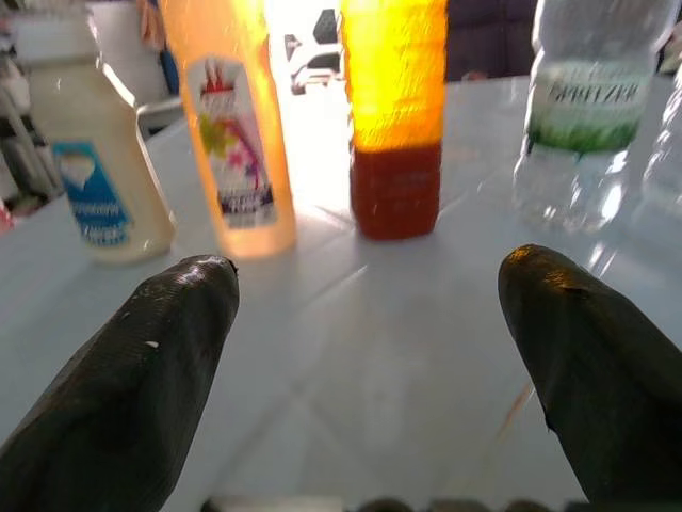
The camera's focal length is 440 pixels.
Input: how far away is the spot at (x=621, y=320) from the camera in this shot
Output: The depth is 6.5 centimeters.
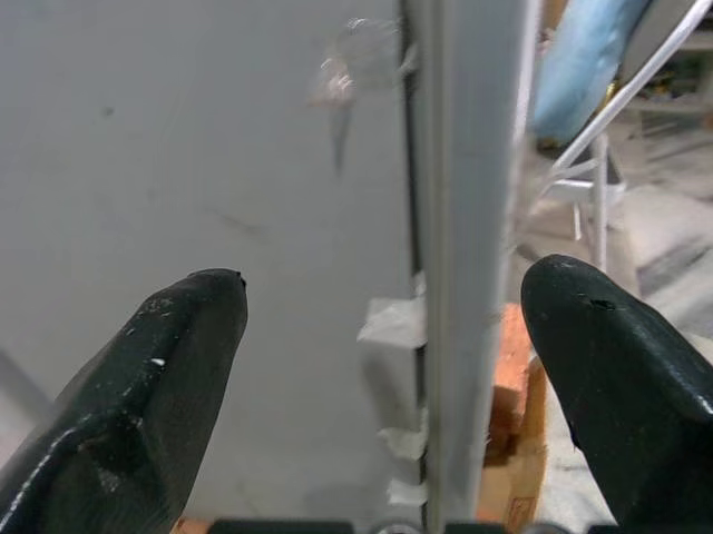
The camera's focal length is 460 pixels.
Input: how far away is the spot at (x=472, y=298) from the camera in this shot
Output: The depth is 22.9 centimeters.
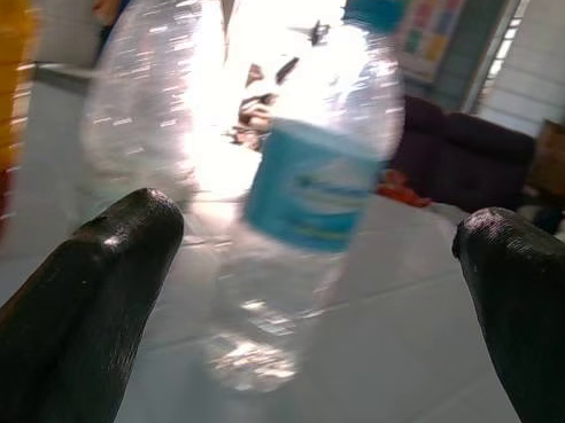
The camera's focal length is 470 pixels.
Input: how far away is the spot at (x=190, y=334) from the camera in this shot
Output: The depth is 27.8 centimeters.
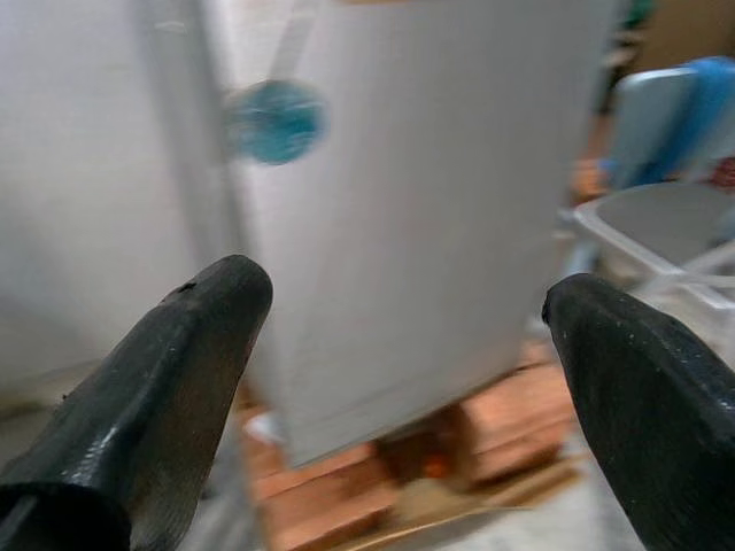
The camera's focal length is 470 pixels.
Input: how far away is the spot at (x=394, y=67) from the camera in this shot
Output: The depth is 40.3 centimeters.
